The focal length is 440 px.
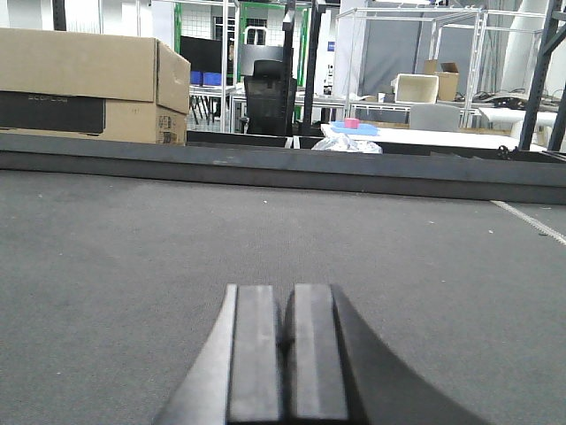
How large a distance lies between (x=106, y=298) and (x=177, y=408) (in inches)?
16.73

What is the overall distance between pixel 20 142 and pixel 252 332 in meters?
1.019

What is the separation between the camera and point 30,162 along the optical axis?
955mm

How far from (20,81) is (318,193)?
0.662 m

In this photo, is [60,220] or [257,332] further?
[60,220]

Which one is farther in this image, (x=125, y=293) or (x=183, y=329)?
(x=125, y=293)

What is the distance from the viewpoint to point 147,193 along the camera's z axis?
84.9cm

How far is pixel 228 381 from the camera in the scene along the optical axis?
0.270ft

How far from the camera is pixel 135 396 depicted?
0.328 m

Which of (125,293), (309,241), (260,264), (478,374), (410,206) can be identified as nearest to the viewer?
(478,374)

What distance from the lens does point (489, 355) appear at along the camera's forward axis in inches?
15.79

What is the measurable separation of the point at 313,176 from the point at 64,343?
2.109 feet

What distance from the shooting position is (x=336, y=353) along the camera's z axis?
0.089 meters

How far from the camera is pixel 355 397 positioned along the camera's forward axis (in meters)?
0.075

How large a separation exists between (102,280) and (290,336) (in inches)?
18.15

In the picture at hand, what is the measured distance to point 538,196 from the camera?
979 mm

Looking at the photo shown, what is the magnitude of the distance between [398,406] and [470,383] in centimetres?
34.4

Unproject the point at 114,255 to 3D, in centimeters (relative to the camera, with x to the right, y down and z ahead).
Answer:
(-21.6, 7.4, 56.4)

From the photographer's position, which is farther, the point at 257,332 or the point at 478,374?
the point at 478,374

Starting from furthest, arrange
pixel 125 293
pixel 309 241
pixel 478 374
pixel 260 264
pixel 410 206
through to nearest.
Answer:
pixel 410 206 > pixel 309 241 > pixel 260 264 > pixel 125 293 > pixel 478 374

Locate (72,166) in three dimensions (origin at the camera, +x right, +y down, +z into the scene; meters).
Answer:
(-0.455, -0.067, 0.955)

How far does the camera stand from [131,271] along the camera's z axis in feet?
1.718

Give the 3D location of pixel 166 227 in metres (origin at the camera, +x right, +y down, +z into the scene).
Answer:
(-0.178, 0.046, 0.671)
